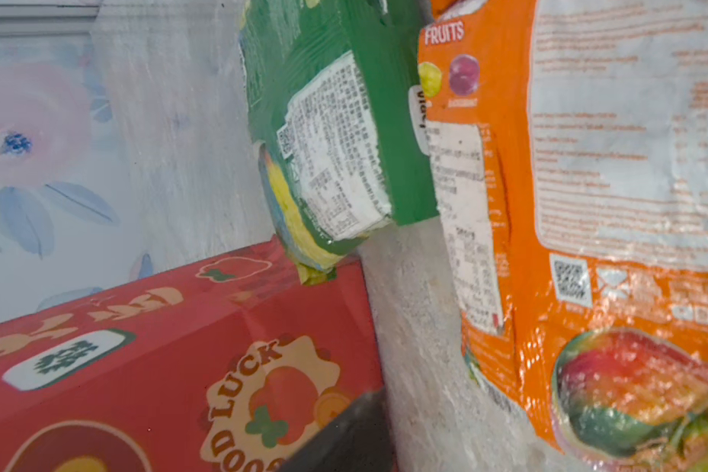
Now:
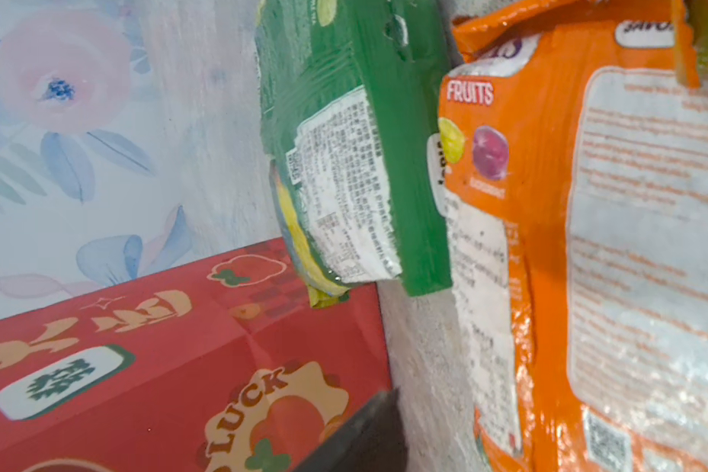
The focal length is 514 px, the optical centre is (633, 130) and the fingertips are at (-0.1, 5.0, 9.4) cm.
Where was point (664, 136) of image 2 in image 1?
[596, 23]
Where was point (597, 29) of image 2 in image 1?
out of view
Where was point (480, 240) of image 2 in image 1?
[459, 149]
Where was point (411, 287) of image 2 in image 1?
[402, 217]
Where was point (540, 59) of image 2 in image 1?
out of view
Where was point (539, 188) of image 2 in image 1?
[504, 89]
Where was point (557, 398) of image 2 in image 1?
[530, 257]
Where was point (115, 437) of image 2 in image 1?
[122, 401]
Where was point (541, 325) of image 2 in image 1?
[513, 201]
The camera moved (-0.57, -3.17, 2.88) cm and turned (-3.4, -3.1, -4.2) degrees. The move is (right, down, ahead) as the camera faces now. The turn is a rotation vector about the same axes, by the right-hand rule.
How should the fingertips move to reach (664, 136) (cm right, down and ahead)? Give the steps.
Match in image 1: (596, 23)
Lens distortion: small
With the camera's turn undone = (596, 23) rotated by (3.4, 3.1, 4.2) degrees = (633, -10)
Parallax in y = -10 − 136 = -146 px
Pixels from centre = -10 − 130 = -140 px
Depth = (focal length × move down − pixels from centre × move ahead) / parallax = (514 × (-3.17) − (-140) × 2.88) / (-146) = (-1629.38 − (-403.2)) / (-146) = -1226.18 / (-146) = 8.4 cm
Right of the camera = (x − centre x) × depth / focal length = (664 − 633) × 8.4 / 514 = 0.5 cm
Down from the camera = (y − centre y) × depth / focal length = (136 − 130) × 8.4 / 514 = 0.1 cm
From the fingertips = (right, down, depth) − fingertips = (0.5, 0.1, 8.4) − (-0.1, 5.0, 9.4) = (0.6, -4.9, -1.0) cm
Between the fingers? no
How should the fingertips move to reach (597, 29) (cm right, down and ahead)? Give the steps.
Match in image 1: out of view, so can't triangulate
Depth by eye ≈ 10.4 cm
Right of the camera = (x − centre x) × depth / focal length = (597 − 633) × 10.4 / 514 = -0.7 cm
Down from the camera = (y − centre y) × depth / focal length = (29 − 130) × 10.4 / 514 = -2.0 cm
From the fingertips = (right, down, depth) − fingertips = (-0.7, -2.0, 10.4) − (-0.1, 5.0, 9.4) = (-0.6, -7.0, 1.0) cm
Between the fingers? no
